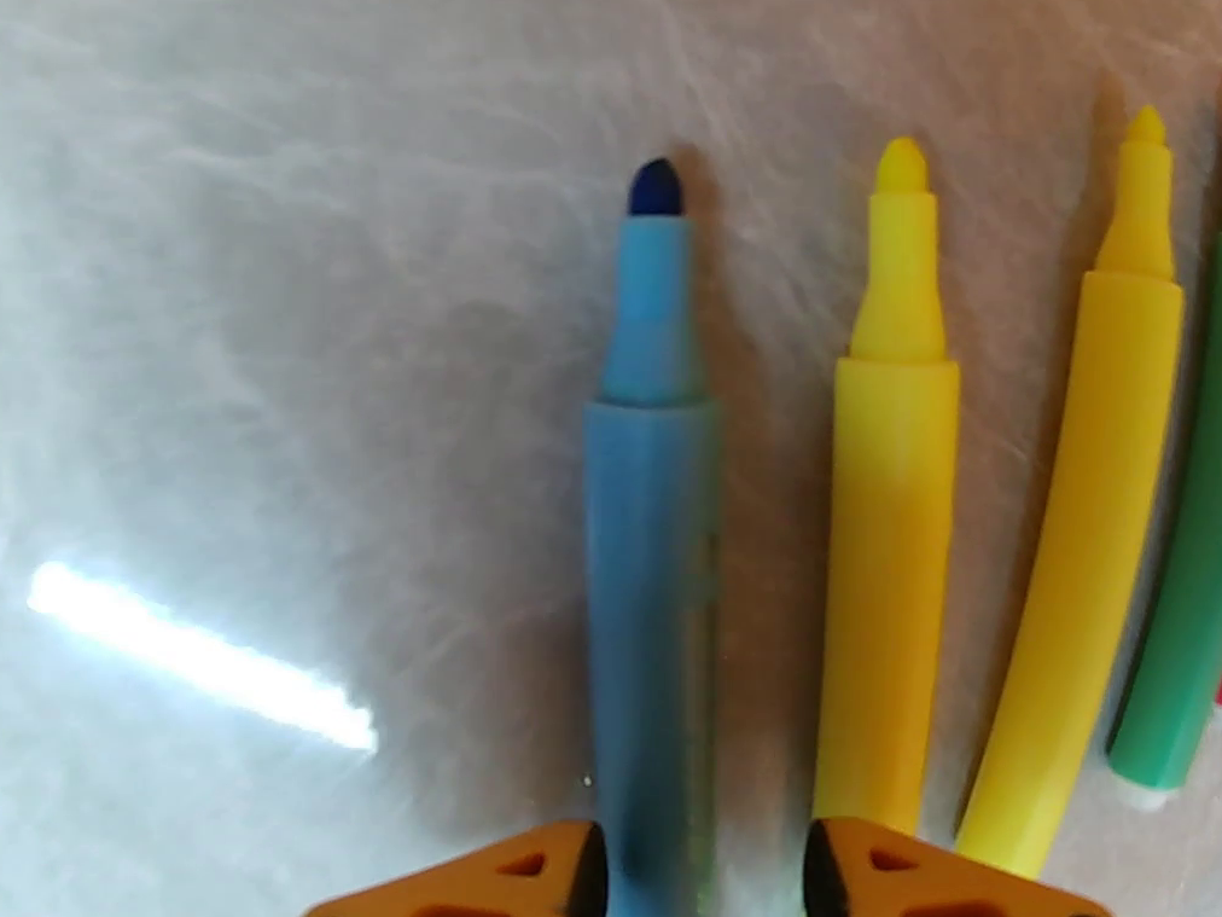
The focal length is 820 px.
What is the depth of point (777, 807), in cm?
10.7
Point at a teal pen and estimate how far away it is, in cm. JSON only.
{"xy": [655, 429], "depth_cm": 8.0}
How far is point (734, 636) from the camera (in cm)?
10.1
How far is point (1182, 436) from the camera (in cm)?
11.3
